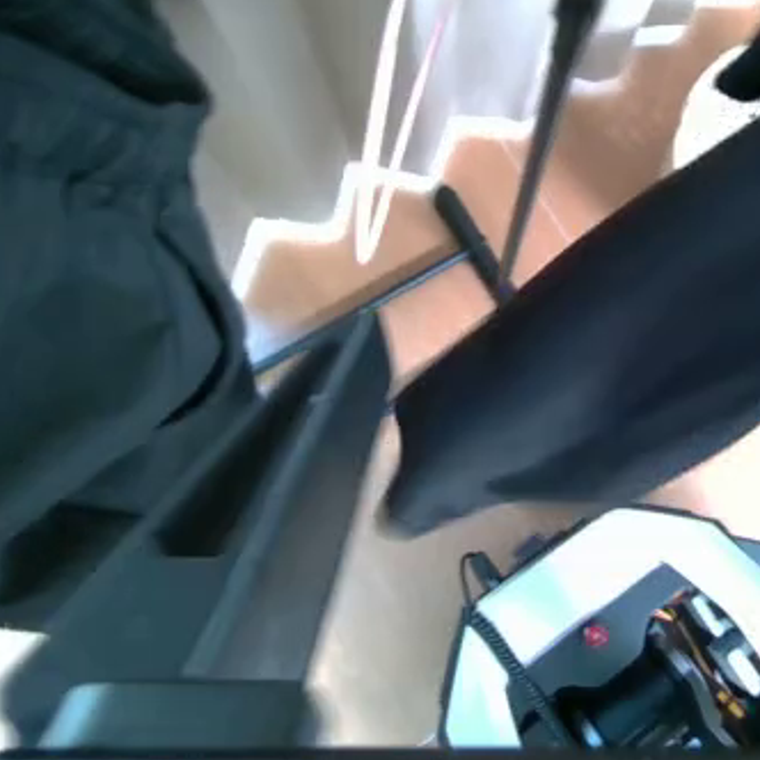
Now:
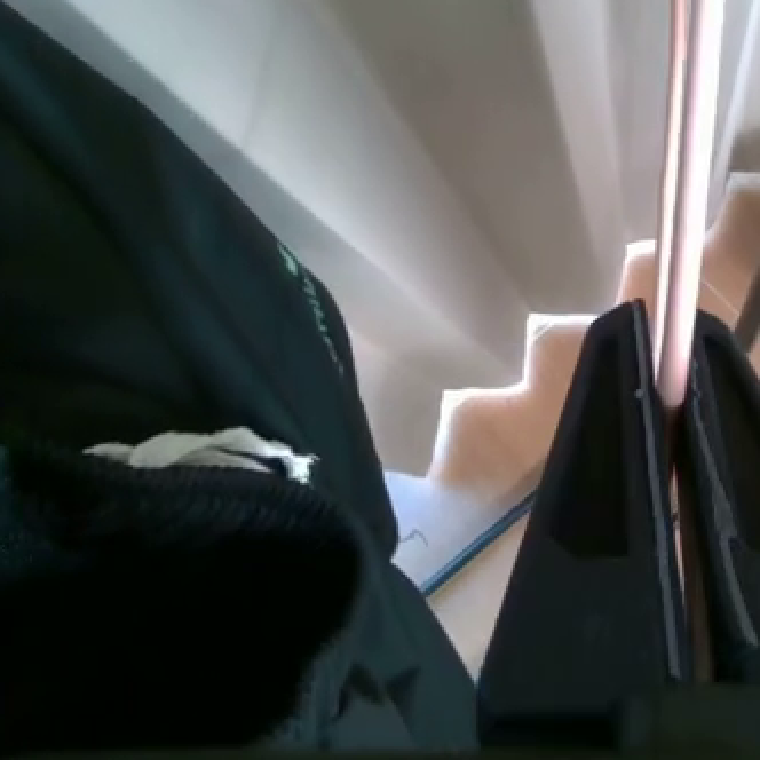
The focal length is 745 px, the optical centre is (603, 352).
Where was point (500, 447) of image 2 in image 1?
[303, 283]
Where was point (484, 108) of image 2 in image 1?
out of view
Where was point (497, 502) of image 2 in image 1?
[287, 331]
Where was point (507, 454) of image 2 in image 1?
[308, 289]
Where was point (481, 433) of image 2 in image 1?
[286, 269]
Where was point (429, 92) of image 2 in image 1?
out of view
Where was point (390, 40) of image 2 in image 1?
out of view
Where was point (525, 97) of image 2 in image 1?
out of view
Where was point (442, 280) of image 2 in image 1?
[274, 82]
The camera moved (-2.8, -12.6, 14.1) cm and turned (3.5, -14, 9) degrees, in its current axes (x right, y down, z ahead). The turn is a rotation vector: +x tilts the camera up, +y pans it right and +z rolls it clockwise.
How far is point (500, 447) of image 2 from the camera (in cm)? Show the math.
Match in image 1: (303, 283)
Lens distortion: small
With the camera's turn undone = (303, 283) rotated by (-3.5, 14, -9) degrees = (496, 363)
Shift in y = 363 − 447 = -84 px
Pixels from centre = 363 − 352 = 11 px
Depth = (focal length × move down − pixels from centre × move ahead) / shift = (745 × (-12.6) − 11 × 14.1) / (-84) = (-9387 − 155.1) / (-84) = -9542.1 / (-84) = 113.6 cm
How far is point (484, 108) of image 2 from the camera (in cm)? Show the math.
Match in image 1: out of view, so can't triangulate
Estimated depth ≈ 61.6 cm
